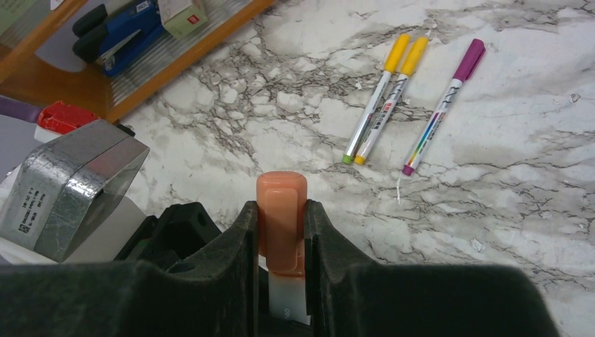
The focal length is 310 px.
<question>Work out whether the orange-pink plastic pen cap near (281, 188) or the white box near (184, 12) is the more distant one. Use a full sentence.</question>
<answer>Between the orange-pink plastic pen cap near (281, 188) and the white box near (184, 12), the more distant from the lens is the white box.</answer>
<question>Work out whether the blue stapler near (116, 31) or the silver block near (71, 179) is the more distant one. Use a full sentence.</question>
<answer>Between the blue stapler near (116, 31) and the silver block near (71, 179), the more distant from the lens is the blue stapler.</answer>
<question>Work out whether point (456, 150) or point (273, 36) is the more distant one. Use a full sentence.</question>
<answer>Between point (456, 150) and point (273, 36), the more distant from the lens is point (273, 36).</answer>
